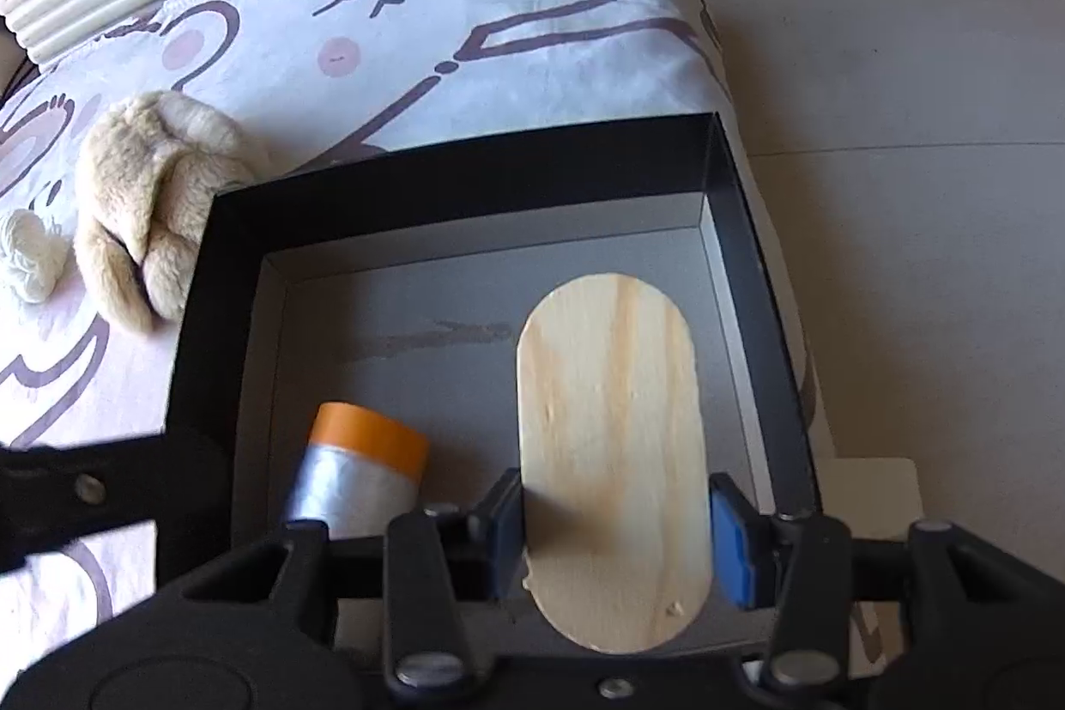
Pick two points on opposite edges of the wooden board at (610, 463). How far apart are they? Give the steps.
Real span ~ 3.9 cm
Edge pixels: (521, 467), (705, 459)
Span in the image = sqrt((705 - 521)**2 + (467 - 459)**2) = 184 px
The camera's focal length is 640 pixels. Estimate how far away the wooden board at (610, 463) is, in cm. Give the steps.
Distance = focal length * real span / span in the image = 640 * 3.9 / 184 = 13.6 cm
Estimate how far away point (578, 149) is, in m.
0.229
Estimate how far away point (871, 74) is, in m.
0.577
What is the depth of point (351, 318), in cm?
26.2
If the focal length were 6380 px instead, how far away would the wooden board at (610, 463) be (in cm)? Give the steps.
Distance = focal length * real span / span in the image = 6380 * 3.9 / 184 = 135.2 cm
